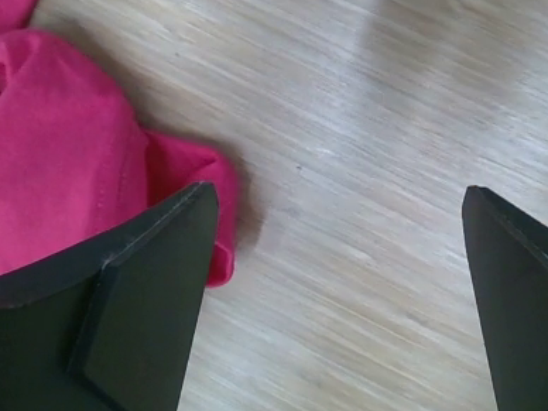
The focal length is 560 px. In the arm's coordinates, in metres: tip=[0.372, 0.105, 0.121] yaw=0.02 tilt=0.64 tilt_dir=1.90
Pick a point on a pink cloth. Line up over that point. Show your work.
Pink cloth: at (23, 153)
Spot straight below the gripper: (393, 106)
Error right in the image: about -0.154 m
Error up in the image: about -0.018 m
Image right, in the arm's axes = (cos(yaw), sin(yaw)) = (cos(0.02), sin(0.02)) = (1.000, 0.020)
Image up, in the arm's axes = (-sin(yaw), cos(yaw)) = (-0.020, 1.000)
Move = error right * image right + error up * image up = -0.154 * (1.000, 0.020) + (-0.018) * (-0.020, 1.000) = (-0.154, -0.021) m
Goal = tip + move = (0.372, 0.105) + (-0.154, -0.021) = (0.218, 0.084) m
Length of the move = sqrt((-0.154)^2 + (-0.021)^2) = 0.155 m
Lined up to begin with (within 0.02 m)? 0.155 >= 0.02, so no
